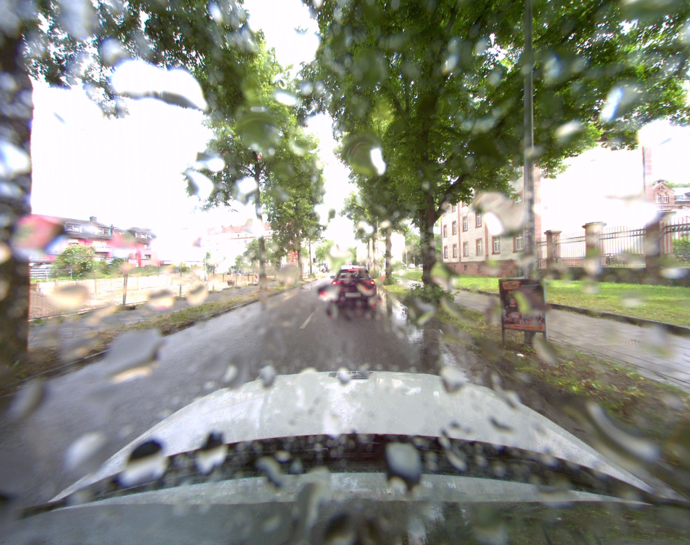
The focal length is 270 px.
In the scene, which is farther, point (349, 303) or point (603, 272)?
point (603, 272)

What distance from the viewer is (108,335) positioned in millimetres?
6402

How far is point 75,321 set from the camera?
27.0 feet

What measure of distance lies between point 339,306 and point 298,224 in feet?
61.3

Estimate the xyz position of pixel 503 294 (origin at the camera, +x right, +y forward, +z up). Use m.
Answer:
(2.86, 4.92, -0.38)

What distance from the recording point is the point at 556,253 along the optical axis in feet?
66.7

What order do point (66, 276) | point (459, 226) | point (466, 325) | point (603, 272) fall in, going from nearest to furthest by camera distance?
point (466, 325) < point (603, 272) < point (459, 226) < point (66, 276)

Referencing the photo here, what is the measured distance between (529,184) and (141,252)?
291 ft

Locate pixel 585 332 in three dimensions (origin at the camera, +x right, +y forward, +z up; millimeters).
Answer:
(4830, 5482, -1188)

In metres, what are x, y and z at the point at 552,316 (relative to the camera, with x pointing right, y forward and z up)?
(5.46, 7.20, -1.15)

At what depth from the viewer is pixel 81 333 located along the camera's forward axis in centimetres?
652

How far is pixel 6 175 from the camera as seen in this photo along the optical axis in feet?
13.8

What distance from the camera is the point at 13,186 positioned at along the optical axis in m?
4.23

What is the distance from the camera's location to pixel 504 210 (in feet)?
87.5

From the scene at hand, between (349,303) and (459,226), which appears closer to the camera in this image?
(349,303)

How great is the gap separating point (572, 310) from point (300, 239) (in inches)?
938

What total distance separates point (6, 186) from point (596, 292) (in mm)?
15948

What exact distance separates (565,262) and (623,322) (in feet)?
65.8

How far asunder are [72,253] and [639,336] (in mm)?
63875

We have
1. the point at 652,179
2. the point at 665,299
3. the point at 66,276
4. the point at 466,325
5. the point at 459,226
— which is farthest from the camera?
the point at 66,276

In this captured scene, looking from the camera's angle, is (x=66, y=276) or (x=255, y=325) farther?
(x=66, y=276)

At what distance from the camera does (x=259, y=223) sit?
55.1 feet

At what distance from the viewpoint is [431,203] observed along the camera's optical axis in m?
9.80
